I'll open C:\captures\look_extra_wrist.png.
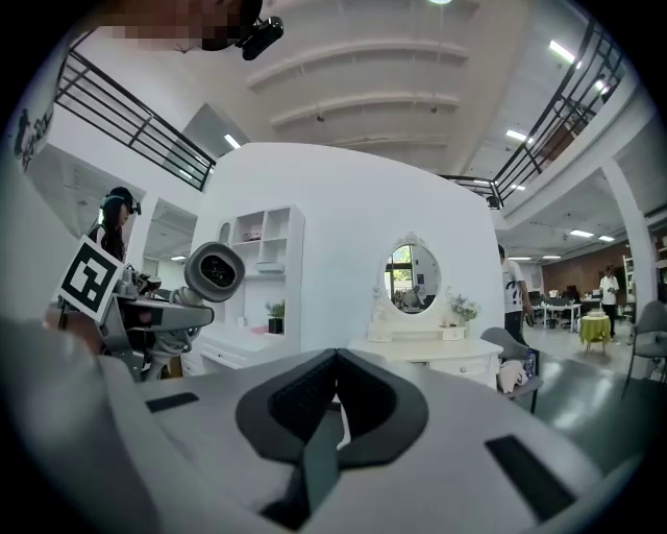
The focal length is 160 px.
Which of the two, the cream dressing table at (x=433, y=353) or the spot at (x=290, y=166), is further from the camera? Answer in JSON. {"estimate": "spot at (x=290, y=166)"}
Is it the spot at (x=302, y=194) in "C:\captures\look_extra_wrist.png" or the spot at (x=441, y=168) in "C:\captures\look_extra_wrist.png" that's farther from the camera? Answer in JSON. {"estimate": "spot at (x=441, y=168) in \"C:\\captures\\look_extra_wrist.png\""}
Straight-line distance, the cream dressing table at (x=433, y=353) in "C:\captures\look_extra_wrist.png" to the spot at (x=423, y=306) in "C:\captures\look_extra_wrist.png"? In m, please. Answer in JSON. {"estimate_m": 0.45}
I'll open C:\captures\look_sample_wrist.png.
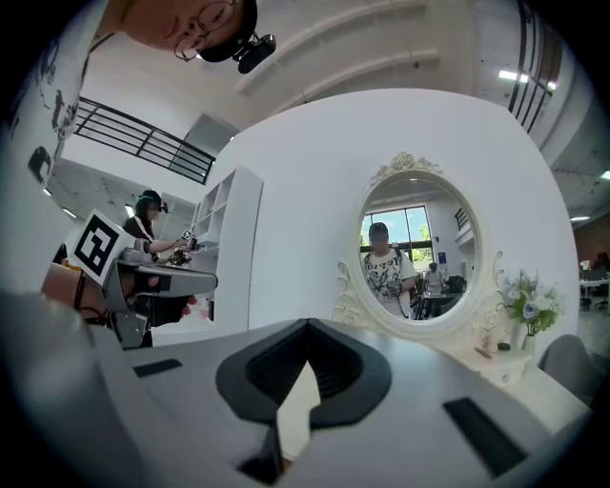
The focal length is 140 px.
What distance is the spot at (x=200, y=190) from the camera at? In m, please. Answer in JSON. {"estimate_m": 2.36}
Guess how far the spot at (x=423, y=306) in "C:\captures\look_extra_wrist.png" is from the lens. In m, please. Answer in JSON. {"estimate_m": 1.14}
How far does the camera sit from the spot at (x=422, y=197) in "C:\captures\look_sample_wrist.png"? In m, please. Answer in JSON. {"estimate_m": 0.46}
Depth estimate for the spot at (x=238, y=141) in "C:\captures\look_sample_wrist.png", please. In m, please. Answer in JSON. {"estimate_m": 1.94}
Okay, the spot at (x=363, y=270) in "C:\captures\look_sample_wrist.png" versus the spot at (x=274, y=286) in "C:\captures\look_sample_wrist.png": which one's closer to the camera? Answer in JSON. {"estimate": "spot at (x=363, y=270) in \"C:\\captures\\look_sample_wrist.png\""}
